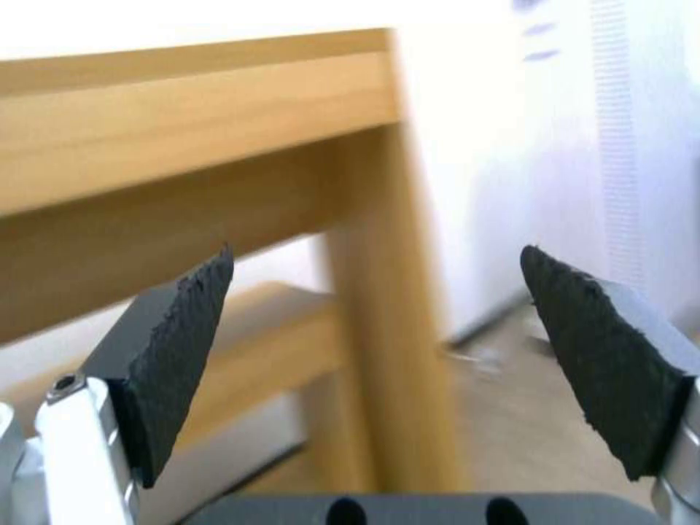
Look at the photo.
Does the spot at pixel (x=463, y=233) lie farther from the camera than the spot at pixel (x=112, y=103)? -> yep
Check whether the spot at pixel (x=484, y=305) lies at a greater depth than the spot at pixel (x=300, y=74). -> yep
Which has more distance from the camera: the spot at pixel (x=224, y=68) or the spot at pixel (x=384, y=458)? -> the spot at pixel (x=384, y=458)
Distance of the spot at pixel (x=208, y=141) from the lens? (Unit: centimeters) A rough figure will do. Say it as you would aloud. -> thirty-eight centimetres
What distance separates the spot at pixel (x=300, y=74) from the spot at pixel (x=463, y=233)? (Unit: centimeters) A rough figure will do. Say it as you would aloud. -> one hundred twenty-four centimetres
